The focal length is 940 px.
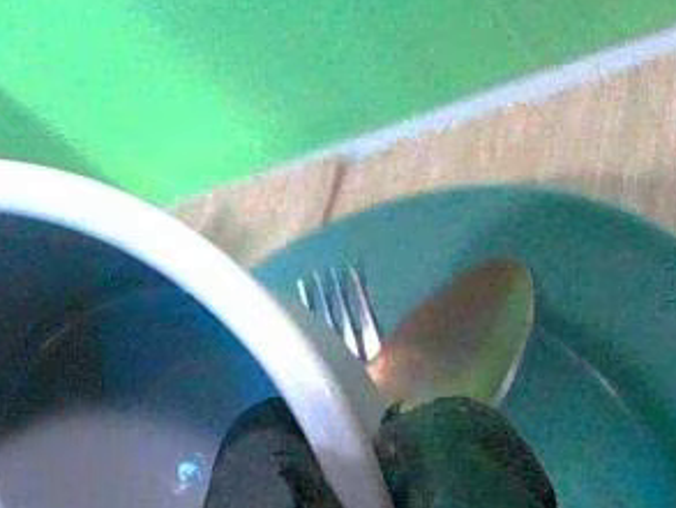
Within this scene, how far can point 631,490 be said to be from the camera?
0.18 m

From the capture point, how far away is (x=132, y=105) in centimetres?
35.3

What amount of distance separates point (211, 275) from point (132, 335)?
5.8 centimetres

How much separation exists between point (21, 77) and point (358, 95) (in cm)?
14.0

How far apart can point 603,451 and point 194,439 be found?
9.6 centimetres

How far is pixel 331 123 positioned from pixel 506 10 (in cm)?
8.2

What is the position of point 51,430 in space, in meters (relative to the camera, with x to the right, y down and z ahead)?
(-0.043, 0.026, 0.134)

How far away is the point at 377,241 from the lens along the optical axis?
260 millimetres

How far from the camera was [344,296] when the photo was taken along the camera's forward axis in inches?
10.13

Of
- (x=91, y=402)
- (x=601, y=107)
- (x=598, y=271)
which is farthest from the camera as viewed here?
(x=601, y=107)

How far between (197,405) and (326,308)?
5.04 inches

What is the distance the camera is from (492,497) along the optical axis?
2.78 inches

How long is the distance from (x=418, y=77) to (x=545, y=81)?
1.52 inches

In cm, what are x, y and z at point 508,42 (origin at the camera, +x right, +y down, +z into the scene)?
(4.8, -5.9, 27.5)

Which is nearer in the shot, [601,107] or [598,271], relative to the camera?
[598,271]

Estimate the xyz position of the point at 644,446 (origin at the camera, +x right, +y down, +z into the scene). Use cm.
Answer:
(6.0, 3.8, 18.2)

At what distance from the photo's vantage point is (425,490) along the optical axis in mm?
74

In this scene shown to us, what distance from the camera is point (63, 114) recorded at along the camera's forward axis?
374mm

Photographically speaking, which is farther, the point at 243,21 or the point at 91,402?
the point at 243,21

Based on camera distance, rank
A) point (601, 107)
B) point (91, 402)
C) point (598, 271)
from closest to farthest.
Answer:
point (91, 402) < point (598, 271) < point (601, 107)

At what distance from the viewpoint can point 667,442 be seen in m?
0.18

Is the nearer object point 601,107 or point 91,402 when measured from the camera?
point 91,402

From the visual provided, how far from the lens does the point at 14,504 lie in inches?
5.25
